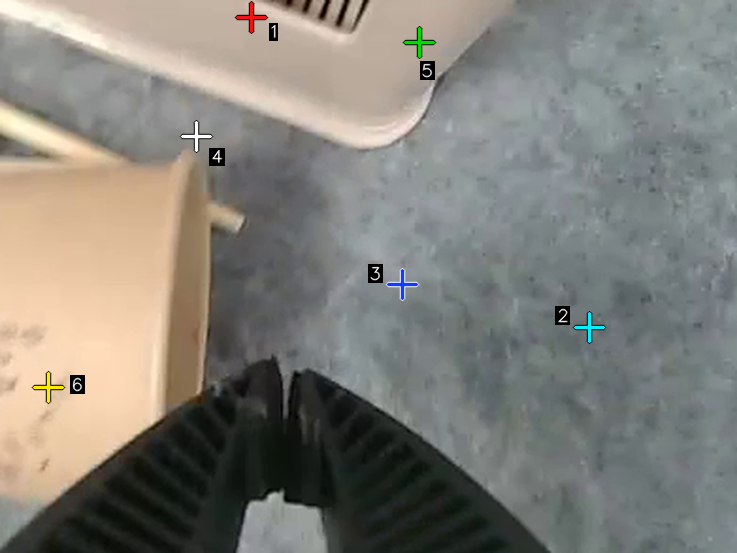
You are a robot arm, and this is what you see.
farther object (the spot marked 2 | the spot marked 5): the spot marked 2
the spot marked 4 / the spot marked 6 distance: 0.091m
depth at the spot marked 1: 0.166m
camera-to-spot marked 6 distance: 0.137m
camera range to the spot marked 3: 0.218m
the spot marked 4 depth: 0.211m
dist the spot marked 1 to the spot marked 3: 0.080m
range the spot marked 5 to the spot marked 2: 0.102m
